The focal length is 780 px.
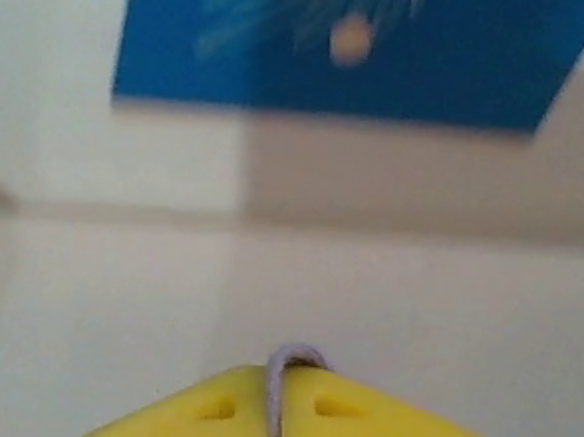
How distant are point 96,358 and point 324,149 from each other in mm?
273

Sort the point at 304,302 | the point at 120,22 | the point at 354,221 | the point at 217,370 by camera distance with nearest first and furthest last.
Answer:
1. the point at 120,22
2. the point at 217,370
3. the point at 304,302
4. the point at 354,221

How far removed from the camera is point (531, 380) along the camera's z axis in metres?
0.730

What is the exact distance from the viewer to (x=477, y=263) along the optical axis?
81.8cm

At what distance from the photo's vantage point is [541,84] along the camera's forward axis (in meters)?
0.726

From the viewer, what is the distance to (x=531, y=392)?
718 millimetres

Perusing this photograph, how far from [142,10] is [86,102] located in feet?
0.322

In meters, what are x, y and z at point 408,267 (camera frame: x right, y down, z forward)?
(0.114, 0.046, 0.787)

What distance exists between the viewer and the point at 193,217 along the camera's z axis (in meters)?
0.751

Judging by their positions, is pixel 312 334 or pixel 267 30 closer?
pixel 267 30

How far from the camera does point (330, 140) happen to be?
0.720m

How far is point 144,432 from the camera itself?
78 mm

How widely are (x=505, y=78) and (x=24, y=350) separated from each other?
0.471 metres

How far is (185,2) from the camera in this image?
1.911 ft

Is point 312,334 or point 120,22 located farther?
point 312,334

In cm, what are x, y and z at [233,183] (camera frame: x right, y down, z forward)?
(-5.5, -3.4, 73.5)

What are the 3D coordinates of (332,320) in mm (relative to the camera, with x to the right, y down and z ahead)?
(35, 89, 711)

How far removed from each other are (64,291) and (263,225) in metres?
0.207

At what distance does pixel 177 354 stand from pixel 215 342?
0.115 ft

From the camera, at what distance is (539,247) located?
866 millimetres

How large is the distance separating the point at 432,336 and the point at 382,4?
30.4 centimetres

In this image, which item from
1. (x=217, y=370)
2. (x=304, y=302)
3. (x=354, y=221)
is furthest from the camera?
(x=354, y=221)
